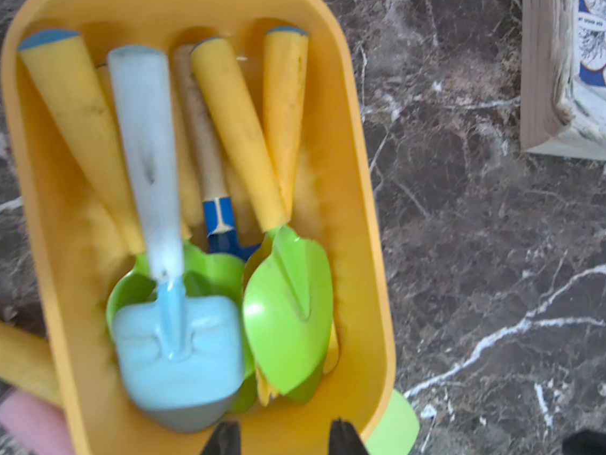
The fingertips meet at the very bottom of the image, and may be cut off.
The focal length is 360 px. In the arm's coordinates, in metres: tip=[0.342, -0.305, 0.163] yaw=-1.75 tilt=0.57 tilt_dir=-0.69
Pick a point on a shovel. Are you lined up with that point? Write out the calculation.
Shovel: pixel (176, 335)
Going straight down, the gripper lands at: (226, 338)
Gap right in the image ~ -0.026 m
Gap up in the image ~ 0.003 m
Image right, in the arm's axes = (cos(yaw), sin(yaw)) = (cos(-1.75), sin(-1.75)) = (-0.178, -0.984)
Image up, in the arm's axes = (-sin(yaw), cos(yaw)) = (0.984, -0.178)
Move = gap right * image right + gap up * image up = -0.026 * (-0.178, -0.984) + 0.003 * (0.984, -0.178) = (0.008, 0.025) m
Goal = tip + move = (0.342, -0.305) + (0.008, 0.025) = (0.350, -0.280) m
Distance to move = sqrt(0.008**2 + 0.025**2) = 0.026 m
Lined up (within 0.02 m)? 0.026 >= 0.02, so no
